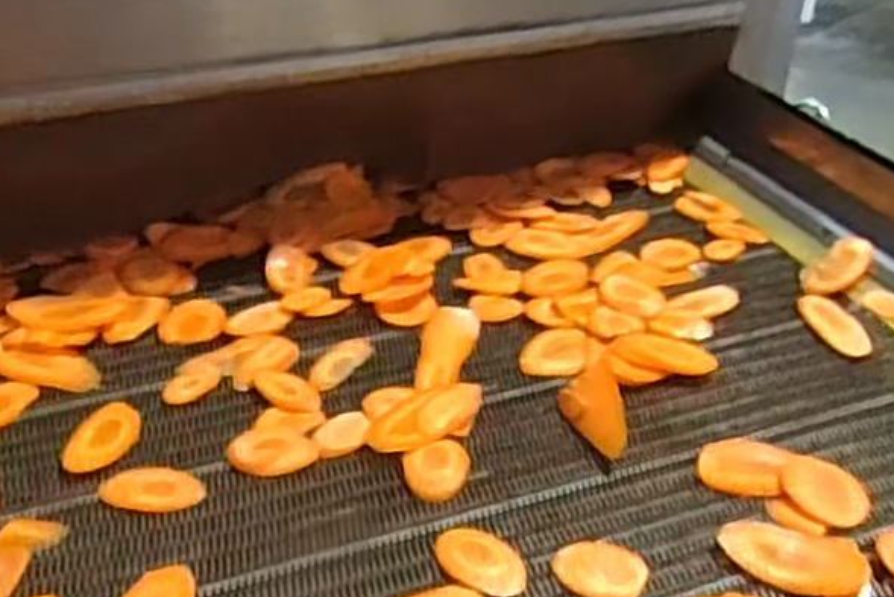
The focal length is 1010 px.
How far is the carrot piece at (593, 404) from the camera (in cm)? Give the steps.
Opposite edges: (570, 379), (627, 448)
Physical size ≈ 6.5 cm
Size in the image = √((627 − 570)² + (448 − 379)²) = 89 px
Distance from the camera = focal length × physical size ÷ size in the image = 1010 × 6.5 ÷ 89 = 73.8 cm
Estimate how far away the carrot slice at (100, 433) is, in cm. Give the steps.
Opposite edges: (64, 470), (137, 410)
Physical size ≈ 6.8 cm
Size in the image = √((137 − 64)² + (470 − 410)²) = 94 px
Distance from the camera = focal length × physical size ÷ size in the image = 1010 × 6.8 ÷ 94 = 73.1 cm
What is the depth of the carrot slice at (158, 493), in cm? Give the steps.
Opposite edges: (98, 490), (206, 490)
Physical size ≈ 7.3 cm
Size in the image = 206 − 98 = 108 px
Distance from the camera = focal length × physical size ÷ size in the image = 1010 × 7.3 ÷ 108 = 68.3 cm
